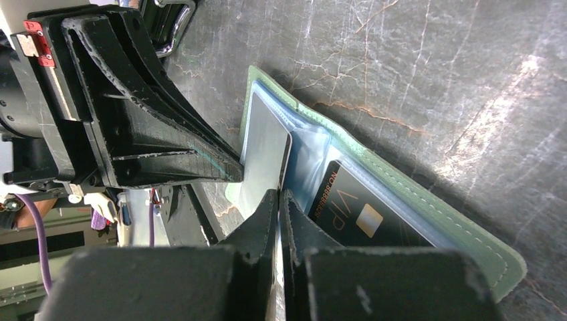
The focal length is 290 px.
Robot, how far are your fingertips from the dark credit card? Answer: The fingertips are 4.2 centimetres from the dark credit card.
